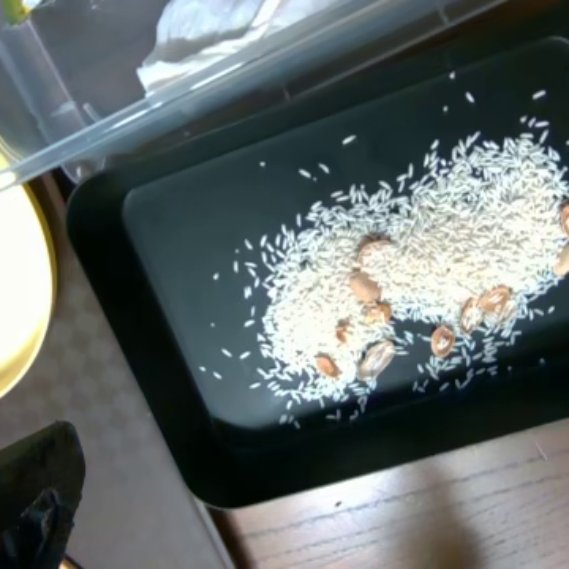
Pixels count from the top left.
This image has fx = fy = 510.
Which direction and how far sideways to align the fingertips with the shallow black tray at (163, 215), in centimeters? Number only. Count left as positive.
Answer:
9.0
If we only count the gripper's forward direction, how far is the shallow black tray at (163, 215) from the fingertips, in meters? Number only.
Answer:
0.194
